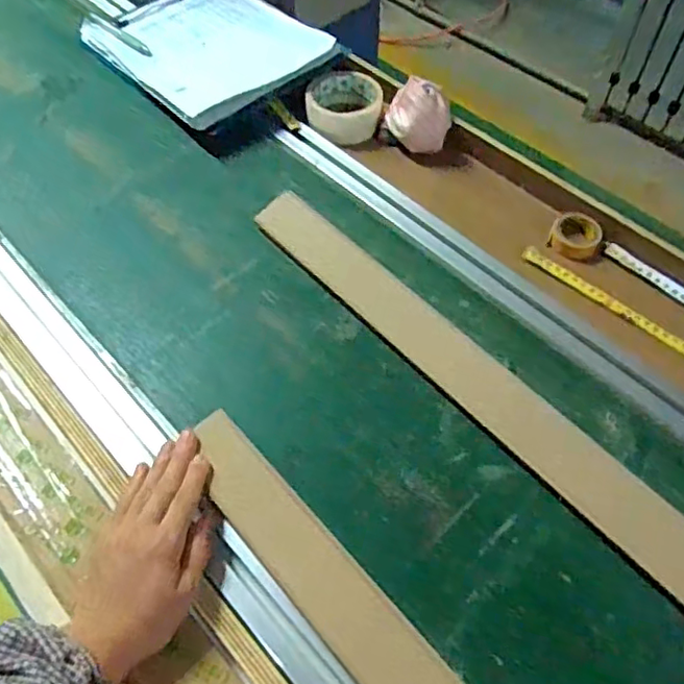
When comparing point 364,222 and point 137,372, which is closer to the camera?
point 137,372

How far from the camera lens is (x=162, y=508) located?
46.0 cm

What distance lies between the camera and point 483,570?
474mm

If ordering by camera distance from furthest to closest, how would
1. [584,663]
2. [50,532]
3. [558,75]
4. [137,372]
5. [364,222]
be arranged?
[558,75] → [364,222] → [137,372] → [50,532] → [584,663]

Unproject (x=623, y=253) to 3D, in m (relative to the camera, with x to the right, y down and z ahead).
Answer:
(0.299, -0.094, 0.671)

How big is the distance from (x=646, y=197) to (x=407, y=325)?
2053mm

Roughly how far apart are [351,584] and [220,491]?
12.1 centimetres

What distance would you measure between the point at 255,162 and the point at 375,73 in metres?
0.234

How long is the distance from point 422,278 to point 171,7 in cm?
57.5

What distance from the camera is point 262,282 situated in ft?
2.067

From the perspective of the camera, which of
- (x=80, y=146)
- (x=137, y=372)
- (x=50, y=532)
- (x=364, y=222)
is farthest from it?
(x=80, y=146)

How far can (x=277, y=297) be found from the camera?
61.8 cm

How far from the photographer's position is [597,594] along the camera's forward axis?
0.459 meters

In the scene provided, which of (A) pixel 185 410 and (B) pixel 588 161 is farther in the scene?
(B) pixel 588 161

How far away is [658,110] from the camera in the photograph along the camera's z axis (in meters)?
2.135

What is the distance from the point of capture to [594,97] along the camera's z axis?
2.331 meters

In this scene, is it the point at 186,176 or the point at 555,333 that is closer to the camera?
the point at 555,333

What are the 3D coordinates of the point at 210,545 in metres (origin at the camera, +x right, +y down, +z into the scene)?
(-0.098, 0.151, 0.468)

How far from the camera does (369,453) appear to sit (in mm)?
529

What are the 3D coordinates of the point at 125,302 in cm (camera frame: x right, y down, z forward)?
(-21.1, -3.8, 61.6)

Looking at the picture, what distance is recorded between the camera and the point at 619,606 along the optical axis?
0.452 metres

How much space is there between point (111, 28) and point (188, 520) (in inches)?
27.98

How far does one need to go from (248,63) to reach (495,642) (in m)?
0.697
